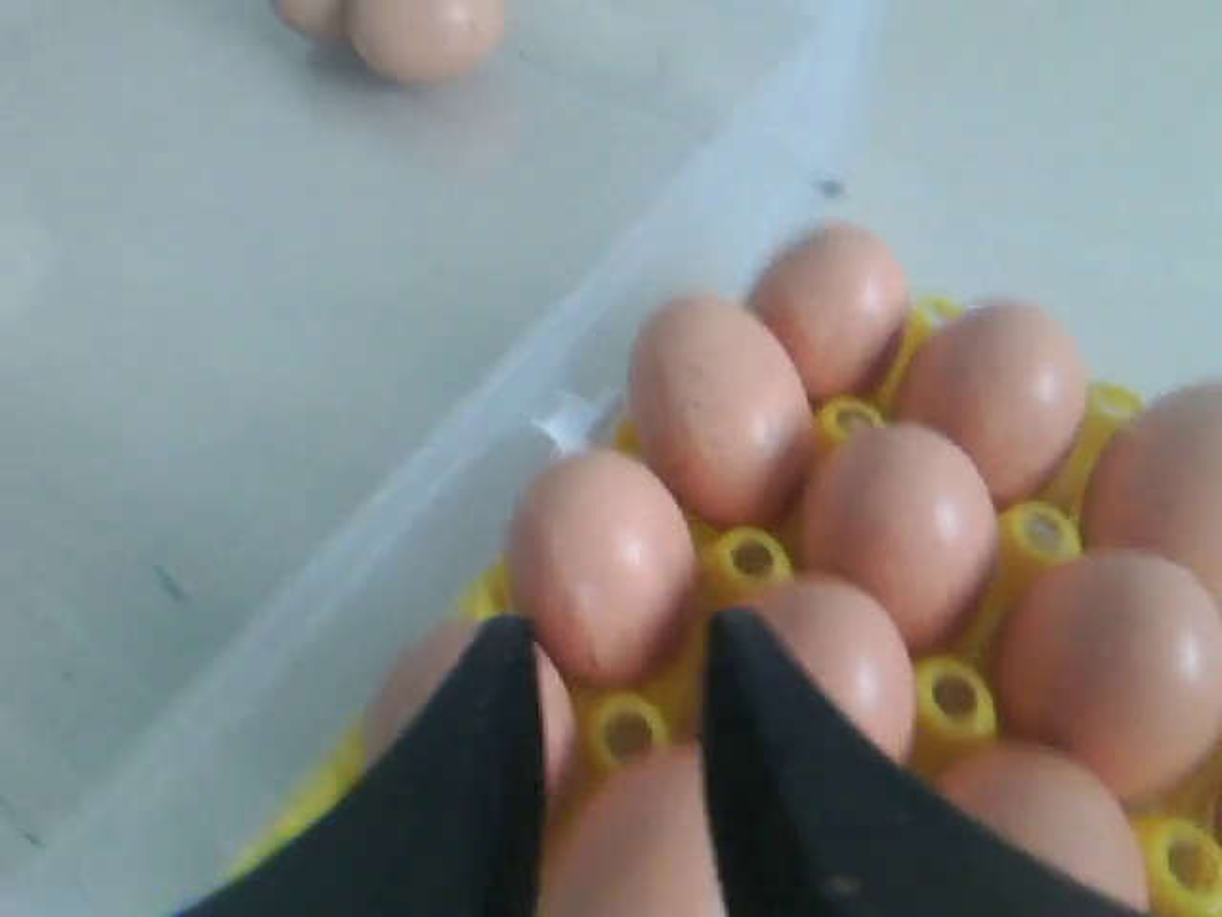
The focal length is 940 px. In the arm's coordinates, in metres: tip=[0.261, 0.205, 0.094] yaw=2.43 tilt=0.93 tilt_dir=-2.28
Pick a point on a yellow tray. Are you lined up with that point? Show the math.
Yellow tray: pixel (743, 560)
Going straight down, the gripper lands at: (613, 778)
Error right in the picture ≈ 0.029 m
Error up in the picture ≈ 0.052 m
Picture right, in the arm's axes = (cos(yaw), sin(yaw)) = (cos(2.43), sin(2.43)) = (-0.757, 0.653)
Picture up, in the arm's axes = (-sin(yaw), cos(yaw)) = (-0.653, -0.757)
Move = error right × picture right + error up × picture up = 0.029 × (-0.757, 0.653) + 0.052 × (-0.653, -0.757) = (-0.056, -0.020) m
Target = tip + move = (0.261, 0.205) + (-0.056, -0.020) = (0.205, 0.185) m
Length of the move = √((-0.056)² + (-0.020)²) = 0.059 m
Lined up (within 0.02 m)? 0.059 ≥ 0.02, so no
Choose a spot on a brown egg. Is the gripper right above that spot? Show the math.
Brown egg: pixel (640, 841)
Going straight down, the gripper lands at: (613, 778)
Error right in the picture ≈ 0.004 m
Error up in the picture ≈ -0.011 m
Picture right, in the arm's axes = (cos(yaw), sin(yaw)) = (cos(2.43), sin(2.43)) = (-0.757, 0.653)
Picture up, in the arm's axes = (-sin(yaw), cos(yaw)) = (-0.653, -0.757)
Move = error right × picture right + error up × picture up = 0.004 × (-0.757, 0.653) + (-0.011) × (-0.653, -0.757) = (0.004, 0.011) m
Target = tip + move = (0.261, 0.205) + (0.004, 0.011) = (0.265, 0.216) m
Length of the move = √(0.004² + 0.011²) = 0.012 m
Lined up (within 0.02 m)? 0.012 < 0.02, so yes
